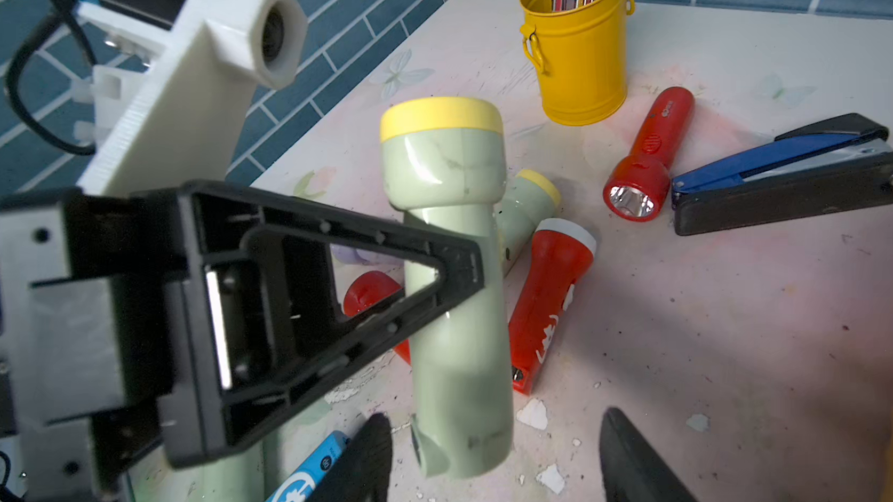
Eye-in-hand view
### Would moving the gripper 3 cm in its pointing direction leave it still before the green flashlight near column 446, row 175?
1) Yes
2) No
1

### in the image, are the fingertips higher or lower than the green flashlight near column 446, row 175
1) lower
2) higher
1

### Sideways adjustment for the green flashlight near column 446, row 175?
Left 1.3 cm

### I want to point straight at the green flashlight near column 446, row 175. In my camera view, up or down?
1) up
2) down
1

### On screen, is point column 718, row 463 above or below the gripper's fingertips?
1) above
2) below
2

